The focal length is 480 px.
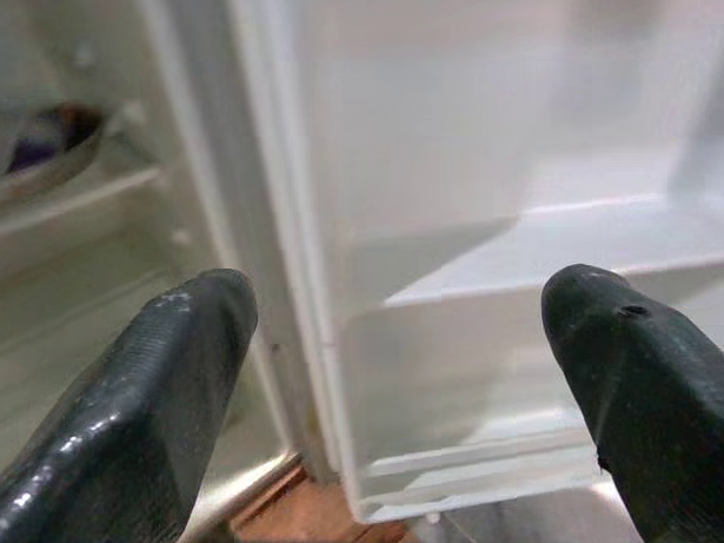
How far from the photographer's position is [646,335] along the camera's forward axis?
0.227 ft

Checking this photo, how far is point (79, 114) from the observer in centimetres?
44.7

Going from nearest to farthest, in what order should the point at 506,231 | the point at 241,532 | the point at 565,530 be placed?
the point at 506,231, the point at 241,532, the point at 565,530

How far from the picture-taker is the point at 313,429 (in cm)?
55.1

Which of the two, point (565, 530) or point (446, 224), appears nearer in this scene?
point (446, 224)

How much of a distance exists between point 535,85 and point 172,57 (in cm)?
22.2

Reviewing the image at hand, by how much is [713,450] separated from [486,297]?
28.6cm

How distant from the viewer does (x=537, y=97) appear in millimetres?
307

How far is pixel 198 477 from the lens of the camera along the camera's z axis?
0.253 ft

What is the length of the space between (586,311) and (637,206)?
350 mm

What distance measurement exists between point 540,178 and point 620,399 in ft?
0.994

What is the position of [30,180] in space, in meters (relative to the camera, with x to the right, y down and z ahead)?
(-0.262, -0.072, 0.382)

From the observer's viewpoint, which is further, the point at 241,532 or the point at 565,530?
the point at 565,530

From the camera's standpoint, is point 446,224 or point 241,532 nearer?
point 446,224

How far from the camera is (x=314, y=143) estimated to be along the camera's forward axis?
0.852ft

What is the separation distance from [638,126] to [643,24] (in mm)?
75

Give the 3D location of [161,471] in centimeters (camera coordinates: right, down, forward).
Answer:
(-2.7, 2.7, 6.5)

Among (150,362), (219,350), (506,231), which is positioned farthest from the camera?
(506,231)

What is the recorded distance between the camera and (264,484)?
0.655 meters

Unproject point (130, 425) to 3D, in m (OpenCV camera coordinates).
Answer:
(-0.028, 0.018, 0.057)

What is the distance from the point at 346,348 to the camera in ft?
1.143

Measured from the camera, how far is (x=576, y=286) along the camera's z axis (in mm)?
92

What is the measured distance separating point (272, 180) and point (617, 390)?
0.211 metres
